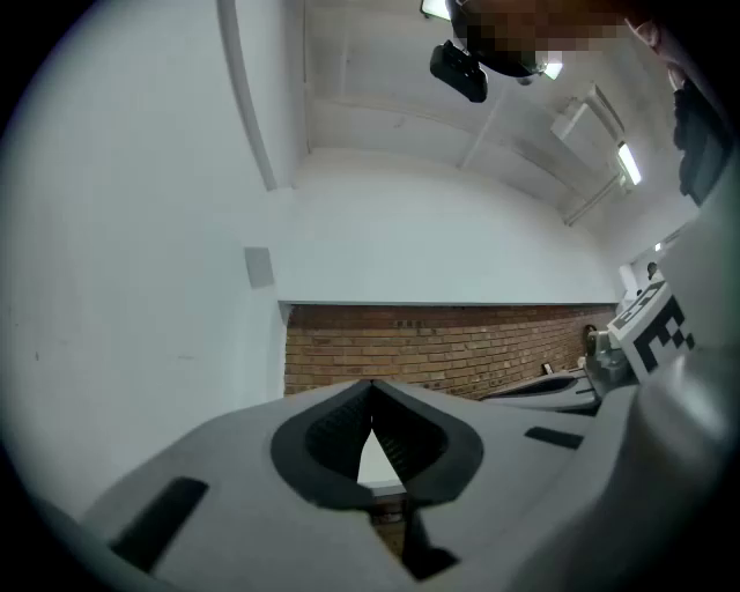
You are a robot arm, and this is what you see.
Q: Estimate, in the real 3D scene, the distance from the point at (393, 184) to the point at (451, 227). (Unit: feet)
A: 2.2
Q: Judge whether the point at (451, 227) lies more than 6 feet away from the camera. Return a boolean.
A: false
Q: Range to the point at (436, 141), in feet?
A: 4.9
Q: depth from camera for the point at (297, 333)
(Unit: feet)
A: 3.4
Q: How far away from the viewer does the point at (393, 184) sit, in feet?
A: 4.7
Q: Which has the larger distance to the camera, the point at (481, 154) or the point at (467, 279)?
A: point at (481, 154)
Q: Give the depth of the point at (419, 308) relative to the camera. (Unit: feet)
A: 3.9
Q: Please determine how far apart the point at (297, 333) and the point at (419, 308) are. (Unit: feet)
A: 2.7
